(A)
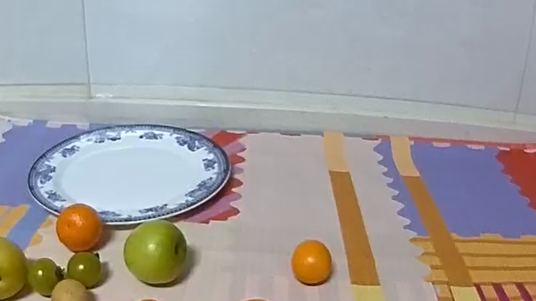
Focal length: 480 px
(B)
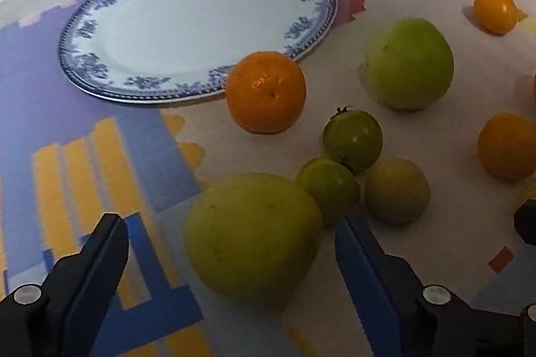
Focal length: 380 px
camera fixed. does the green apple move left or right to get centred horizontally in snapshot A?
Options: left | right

right

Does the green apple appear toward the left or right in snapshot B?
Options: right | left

right

